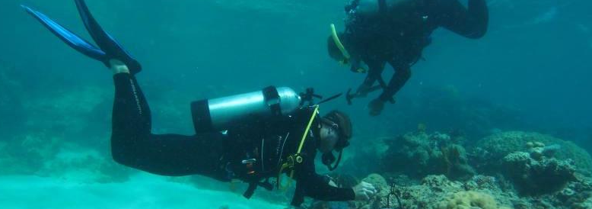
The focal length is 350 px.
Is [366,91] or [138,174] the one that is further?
[138,174]

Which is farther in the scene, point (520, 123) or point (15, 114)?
point (520, 123)

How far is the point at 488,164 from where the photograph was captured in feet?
29.7

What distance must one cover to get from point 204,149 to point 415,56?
348 cm

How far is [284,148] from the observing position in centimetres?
390

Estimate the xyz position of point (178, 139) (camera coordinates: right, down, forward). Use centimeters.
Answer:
(-149, 45, 449)

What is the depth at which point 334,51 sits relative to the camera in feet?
19.3

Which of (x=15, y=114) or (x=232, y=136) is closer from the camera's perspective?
(x=232, y=136)

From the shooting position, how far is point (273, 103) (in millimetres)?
4330

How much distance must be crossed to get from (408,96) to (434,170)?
1948 cm

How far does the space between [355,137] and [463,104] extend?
830 cm

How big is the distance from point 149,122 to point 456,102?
24.1 metres

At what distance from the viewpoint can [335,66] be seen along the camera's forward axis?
54.4m

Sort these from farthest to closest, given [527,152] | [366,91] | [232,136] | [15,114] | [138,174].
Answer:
[15,114] > [138,174] > [527,152] > [366,91] > [232,136]

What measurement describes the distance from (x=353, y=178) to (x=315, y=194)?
15.3 feet

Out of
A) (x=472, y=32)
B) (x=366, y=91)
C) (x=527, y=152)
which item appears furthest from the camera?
(x=527, y=152)

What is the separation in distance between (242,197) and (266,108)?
426 inches

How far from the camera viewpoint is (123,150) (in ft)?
14.5

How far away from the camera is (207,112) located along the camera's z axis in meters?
4.38

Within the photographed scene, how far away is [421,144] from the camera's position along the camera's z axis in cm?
985

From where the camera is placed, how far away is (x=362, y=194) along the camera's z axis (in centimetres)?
412

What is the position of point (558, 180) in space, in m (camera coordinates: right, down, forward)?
(4.84, 1.40, 6.59)

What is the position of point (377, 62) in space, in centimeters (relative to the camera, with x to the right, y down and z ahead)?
(129, -66, 558)
